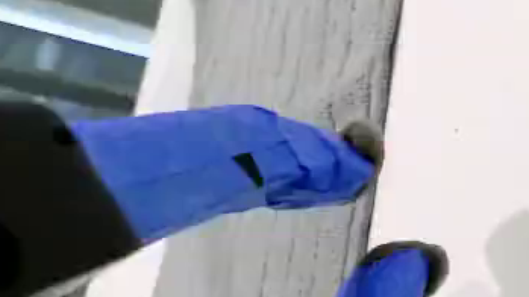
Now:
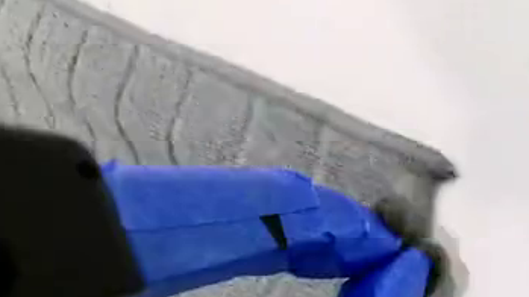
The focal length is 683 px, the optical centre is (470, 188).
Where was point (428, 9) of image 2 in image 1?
out of view
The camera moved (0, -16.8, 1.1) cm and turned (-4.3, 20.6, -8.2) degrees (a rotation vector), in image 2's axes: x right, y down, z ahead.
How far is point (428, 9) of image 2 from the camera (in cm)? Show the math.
Same point in image 1: out of view, so can't triangulate
Depth ≈ 15.0 cm
